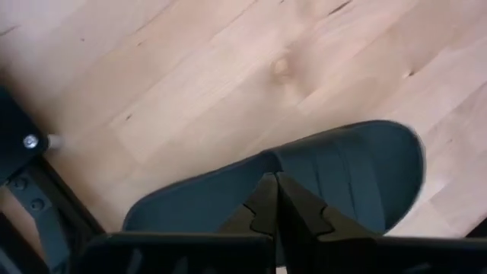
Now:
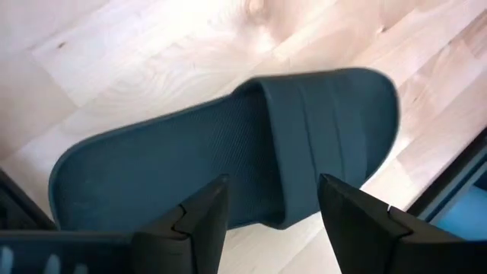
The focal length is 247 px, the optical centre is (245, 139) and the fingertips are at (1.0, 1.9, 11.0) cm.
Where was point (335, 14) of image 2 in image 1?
[357, 65]
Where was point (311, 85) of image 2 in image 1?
[322, 148]
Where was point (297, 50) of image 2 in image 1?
[320, 103]
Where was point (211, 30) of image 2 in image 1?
[241, 93]
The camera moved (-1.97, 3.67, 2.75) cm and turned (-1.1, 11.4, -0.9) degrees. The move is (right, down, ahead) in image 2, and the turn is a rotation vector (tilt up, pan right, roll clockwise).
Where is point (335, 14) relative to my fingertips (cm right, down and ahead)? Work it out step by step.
In image 1: (357, 65)
Lens distortion: small
With the camera's turn undone = (357, 65) rotated by (1.1, -11.4, 0.9) degrees = (304, 66)
Disparity in y = 66 − 14 = 52 px
Pixels from centre = 66 − 139 = -73 px
Depth = (focal length × move down − pixels from centre × move ahead) / disparity = (247 × 3.67 − (-73) × 2.75) / 52 = (906.49 − (-200.75)) / 52 = 1107.24 / 52 = 21.3 cm
Right of the camera ≈ 7.9 cm
Down from the camera ≈ -10.9 cm
Offset = (right, down, depth) − fingertips = (7.9, -10.9, 21.3) − (1.0, 1.9, 11.0) = (6.9, -12.8, 10.3) cm
Between the fingers? no
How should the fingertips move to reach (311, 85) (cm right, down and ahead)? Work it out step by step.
In image 1: (322, 148)
Lens distortion: small
With the camera's turn undone = (322, 148) rotated by (1.1, -11.4, 0.9) degrees = (270, 144)
Disparity in y = 144 − 85 = 59 px
Pixels from centre = 144 − 139 = 5 px
Depth = (focal length × move down − pixels from centre × move ahead) / disparity = (247 × 3.67 − 5 × 2.75) / 59 = (906.49 − 13.75) / 59 = 892.74 / 59 = 15.1 cm
Right of the camera = (x − centre x) × depth / focal length = (311 − 245) × 15.1 / 247 = 4.0 cm
Down from the camera = (y − centre y) × depth / focal length = (85 − 139) × 15.1 / 247 = -3.3 cm
Offset = (right, down, depth) − fingertips = (4.0, -3.3, 15.1) − (1.0, 1.9, 11.0) = (3.0, -5.2, 4.1) cm
Between the fingers? no
